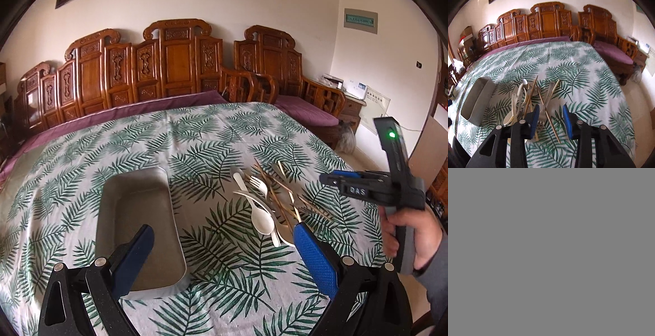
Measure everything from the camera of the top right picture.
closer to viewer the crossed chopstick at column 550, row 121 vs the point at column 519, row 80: the crossed chopstick at column 550, row 121
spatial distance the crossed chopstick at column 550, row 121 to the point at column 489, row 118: 21 centimeters
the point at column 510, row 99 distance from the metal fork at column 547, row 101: 13 centimeters
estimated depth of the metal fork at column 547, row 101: 23 centimeters
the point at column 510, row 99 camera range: 24 centimeters
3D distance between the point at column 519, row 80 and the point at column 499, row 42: 145 centimeters
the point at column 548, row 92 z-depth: 25 centimeters
